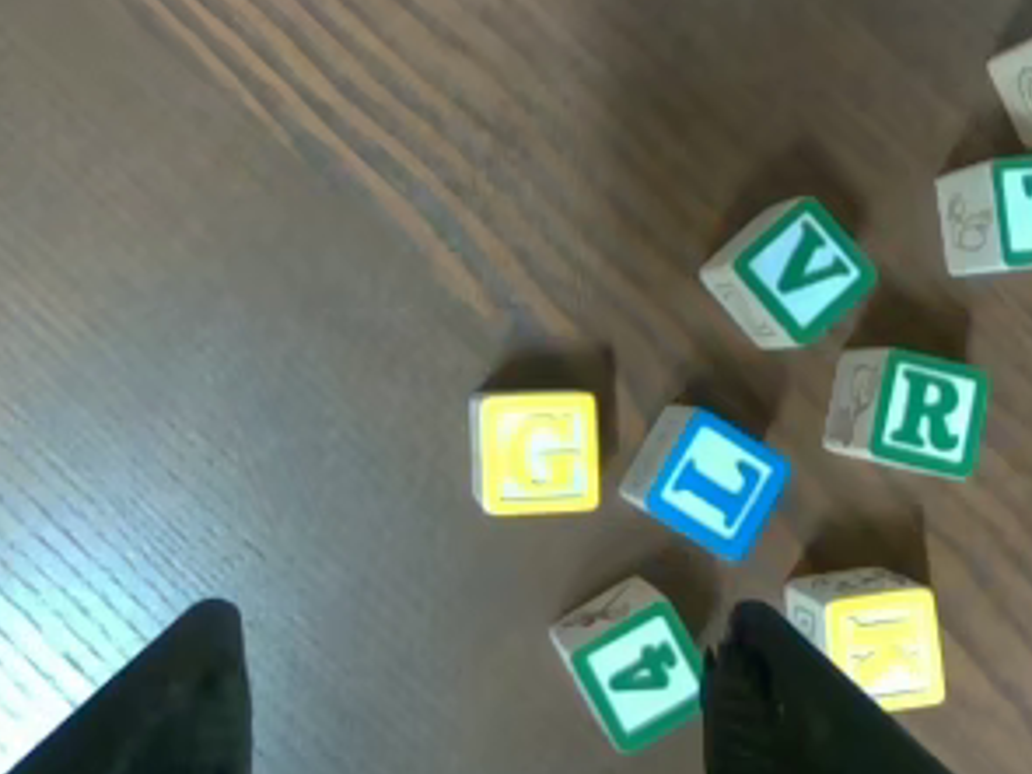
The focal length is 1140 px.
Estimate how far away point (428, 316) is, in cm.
32.1
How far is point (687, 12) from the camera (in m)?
0.336
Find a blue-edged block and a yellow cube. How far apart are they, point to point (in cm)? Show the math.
Blue-edged block: at (708, 478), depth ≈ 29.4 cm
Yellow cube: at (536, 436), depth ≈ 29.1 cm
Difference in the image plane ≈ 4.6 cm
Depth difference = 29.4 - 29.1 = 0.3 cm
Distance = √(difference in the image plane² + depth difference²) = √(4.6² + 0.3²) = 4.6 cm
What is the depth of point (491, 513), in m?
0.318
